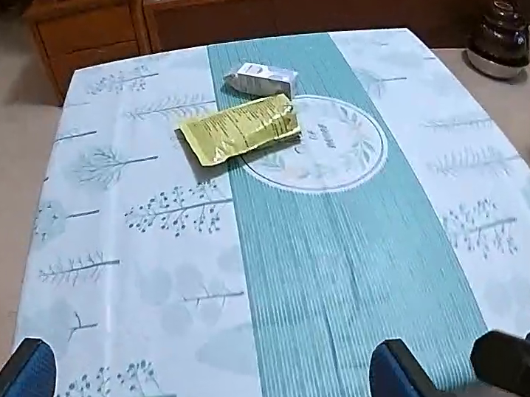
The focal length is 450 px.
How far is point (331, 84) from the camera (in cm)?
65.9
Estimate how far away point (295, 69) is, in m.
0.695
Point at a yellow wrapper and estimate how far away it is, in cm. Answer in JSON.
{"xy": [247, 126], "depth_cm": 56.5}
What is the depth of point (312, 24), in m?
1.863
